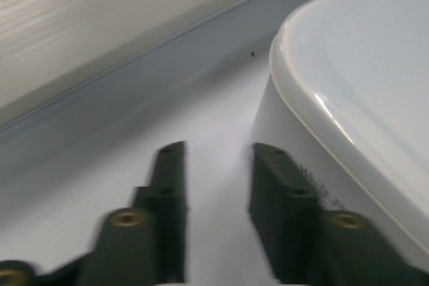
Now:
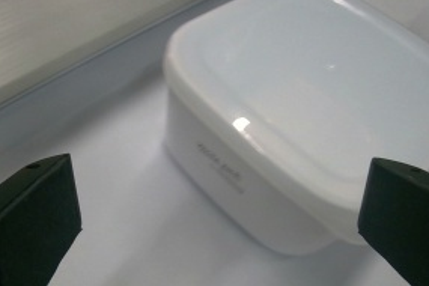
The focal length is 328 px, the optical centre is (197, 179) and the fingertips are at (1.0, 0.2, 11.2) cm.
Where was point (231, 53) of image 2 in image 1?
[359, 48]
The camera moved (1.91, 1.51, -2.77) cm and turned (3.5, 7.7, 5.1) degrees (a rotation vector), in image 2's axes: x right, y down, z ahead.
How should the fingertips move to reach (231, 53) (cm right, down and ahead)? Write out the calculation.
Match in image 1: (359, 48)
Lens distortion: small
With the camera's turn undone = (359, 48) rotated by (-3.5, -7.7, -5.1) degrees = (294, 66)
Disparity in x = 294 − 231 = 63 px
Pixels from centre = 294 − 197 = 97 px
Depth = (focal length × move right − pixels from centre × move ahead) / disparity = (328 × 1.91 − 97 × (-2.77)) / 63 = (626.48 − (-268.69)) / 63 = 895.17 / 63 = 14.2 cm
Right of the camera = (x − centre x) × depth / focal length = (231 − 197) × 14.2 / 328 = 1.5 cm
Down from the camera = (y − centre y) × depth / focal length = (53 − 179) × 14.2 / 328 = -5.5 cm
Offset = (right, down, depth) − fingertips = (1.5, -5.5, 14.2) − (1.0, 0.2, 11.2) = (0.5, -5.7, 3.0) cm
Between the fingers? no
